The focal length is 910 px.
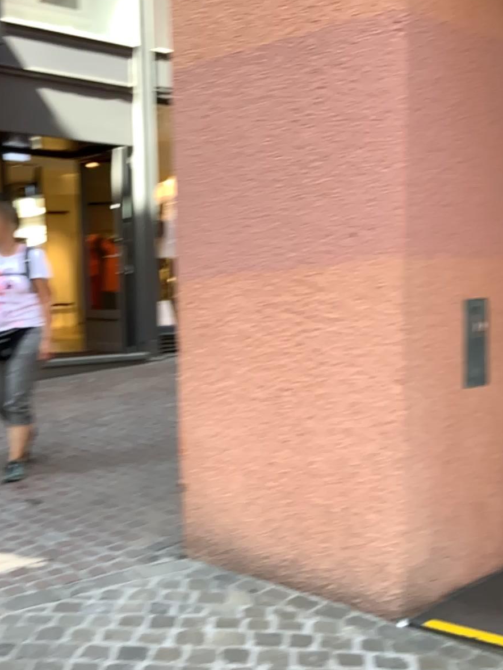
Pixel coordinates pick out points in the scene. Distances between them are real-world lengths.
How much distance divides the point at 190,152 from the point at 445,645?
6.14ft

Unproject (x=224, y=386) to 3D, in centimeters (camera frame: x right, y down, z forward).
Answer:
(-10, 19, 330)

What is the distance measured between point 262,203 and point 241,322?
1.38 feet

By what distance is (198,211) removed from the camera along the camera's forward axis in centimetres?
330

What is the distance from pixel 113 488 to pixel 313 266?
2.01 metres

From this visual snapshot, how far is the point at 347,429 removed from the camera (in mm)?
2979

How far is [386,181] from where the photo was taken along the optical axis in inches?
113

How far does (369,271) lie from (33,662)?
5.14 feet

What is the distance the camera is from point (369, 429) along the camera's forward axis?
9.64ft

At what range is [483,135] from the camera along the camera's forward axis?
323cm

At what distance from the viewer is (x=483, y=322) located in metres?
3.26

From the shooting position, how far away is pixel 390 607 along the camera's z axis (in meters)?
2.97

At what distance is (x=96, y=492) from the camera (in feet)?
14.7

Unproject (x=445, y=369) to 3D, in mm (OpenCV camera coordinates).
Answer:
(654, 116, 3086)

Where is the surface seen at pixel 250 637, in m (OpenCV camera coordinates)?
(0.00, 0.93, 2.78)

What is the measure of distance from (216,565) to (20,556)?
32.0 inches

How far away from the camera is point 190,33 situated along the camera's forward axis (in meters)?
3.27
